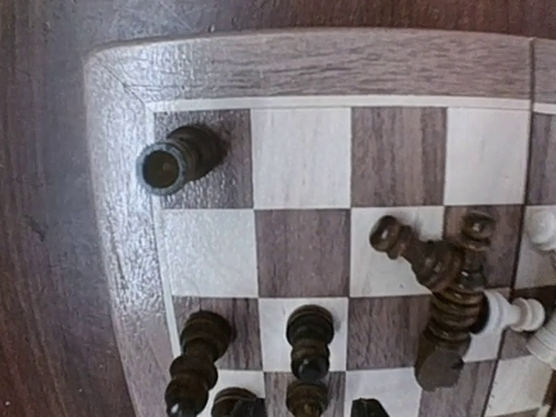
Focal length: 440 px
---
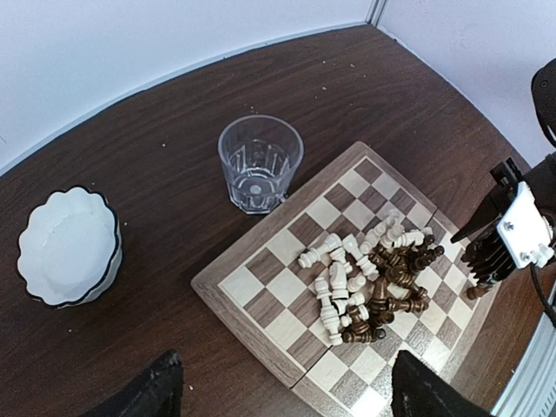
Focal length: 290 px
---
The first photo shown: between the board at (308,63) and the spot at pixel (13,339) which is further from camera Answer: I'd go with the spot at pixel (13,339).
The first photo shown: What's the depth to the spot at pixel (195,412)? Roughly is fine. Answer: Looks like 4 inches.
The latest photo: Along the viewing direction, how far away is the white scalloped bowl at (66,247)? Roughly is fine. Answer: 11 inches, roughly.
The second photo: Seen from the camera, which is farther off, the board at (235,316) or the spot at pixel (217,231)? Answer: The spot at pixel (217,231) is more distant.
